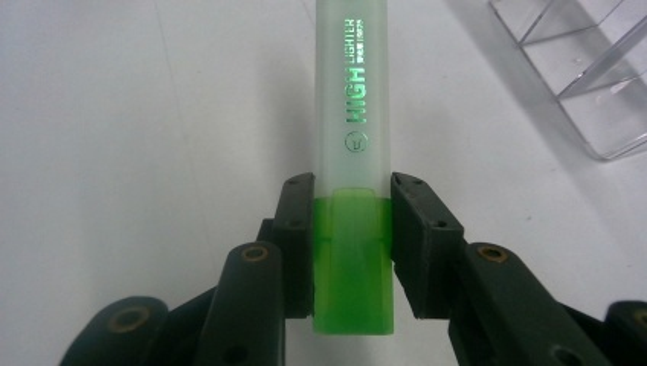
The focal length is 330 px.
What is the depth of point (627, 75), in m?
0.196
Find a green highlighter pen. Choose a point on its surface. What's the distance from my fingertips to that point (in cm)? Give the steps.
Where the fingertips would meet: pixel (349, 201), depth ≈ 11.2 cm
Green highlighter pen: pixel (353, 278), depth ≈ 8.2 cm
Forward = object depth - fingertip depth = 8.2 - 11.2 = -3.0 cm
Right of the fingertips ≈ -0.1 cm
Down from the fingertips ≈ 1.7 cm
Distance = √(forward² + right² + down²) = √((-3.0)² + (-0.1)² + 1.7²) = 3.4 cm
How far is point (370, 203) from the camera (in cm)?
8.5
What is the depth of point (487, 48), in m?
0.206
